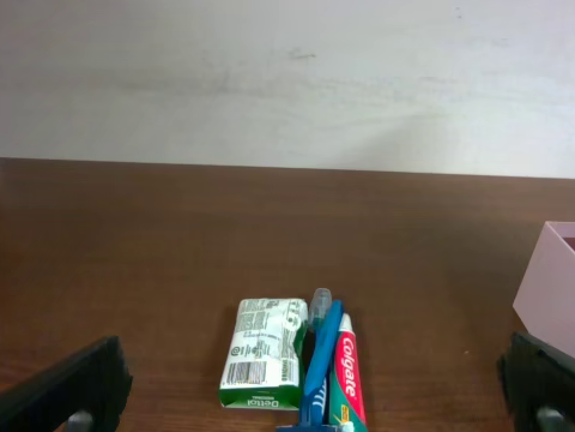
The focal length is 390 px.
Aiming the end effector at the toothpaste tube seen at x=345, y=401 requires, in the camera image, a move down.
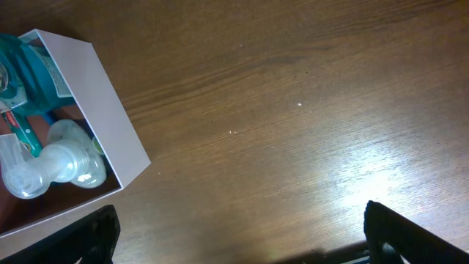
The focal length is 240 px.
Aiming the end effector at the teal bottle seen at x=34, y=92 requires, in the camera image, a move up.
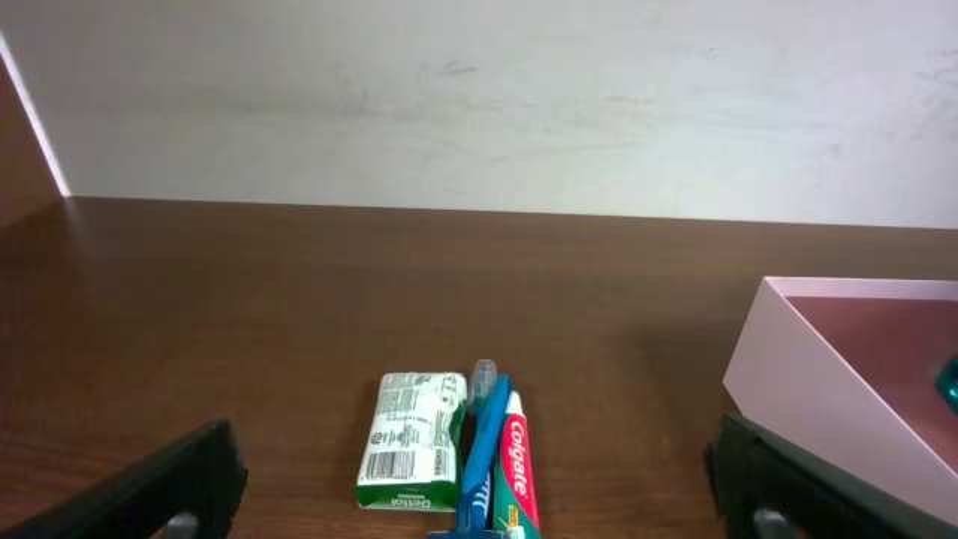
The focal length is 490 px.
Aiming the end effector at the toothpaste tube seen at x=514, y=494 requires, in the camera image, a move down.
